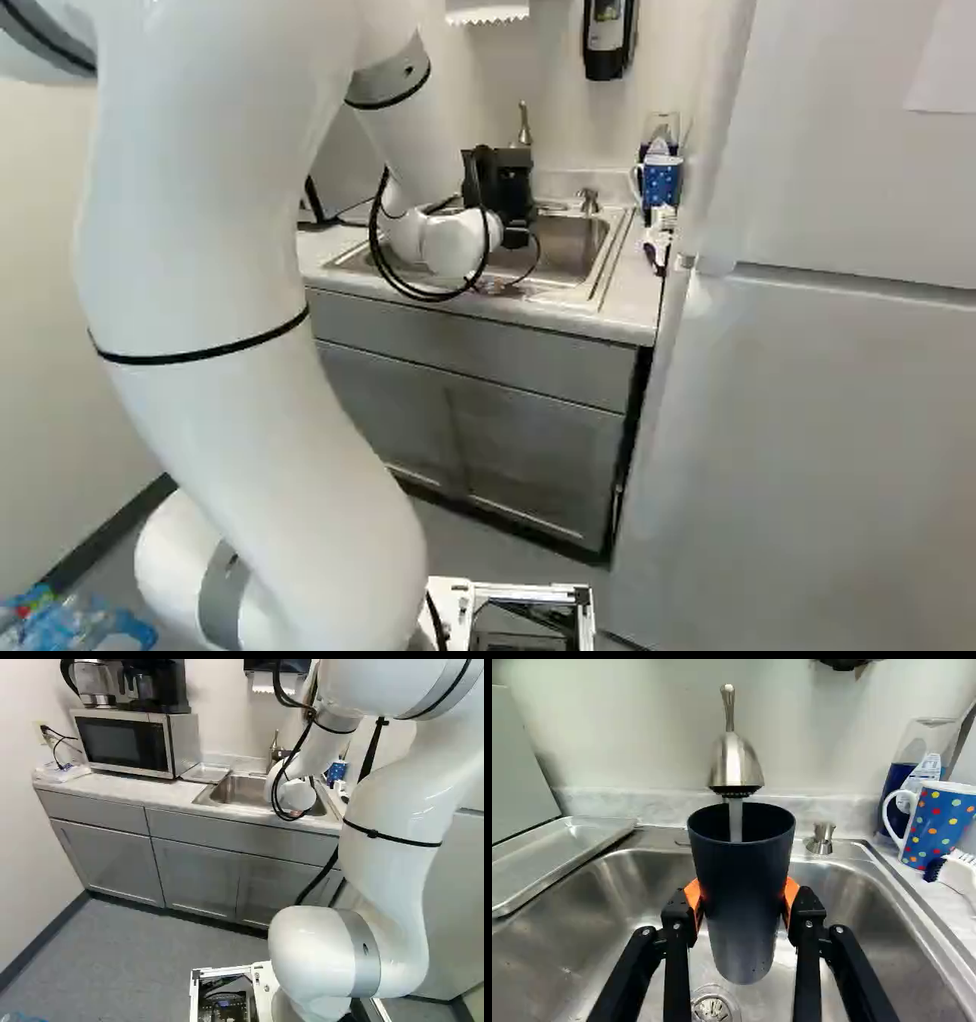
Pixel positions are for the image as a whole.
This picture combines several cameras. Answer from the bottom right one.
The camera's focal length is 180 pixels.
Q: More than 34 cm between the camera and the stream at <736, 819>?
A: no
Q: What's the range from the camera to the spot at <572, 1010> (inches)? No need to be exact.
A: roughly 12 in
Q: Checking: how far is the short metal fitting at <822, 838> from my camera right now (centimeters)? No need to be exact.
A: roughly 36 cm
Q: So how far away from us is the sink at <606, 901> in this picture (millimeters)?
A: roughly 382 mm
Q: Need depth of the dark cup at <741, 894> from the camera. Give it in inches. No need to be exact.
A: roughly 5 in
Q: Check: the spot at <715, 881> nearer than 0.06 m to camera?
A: no
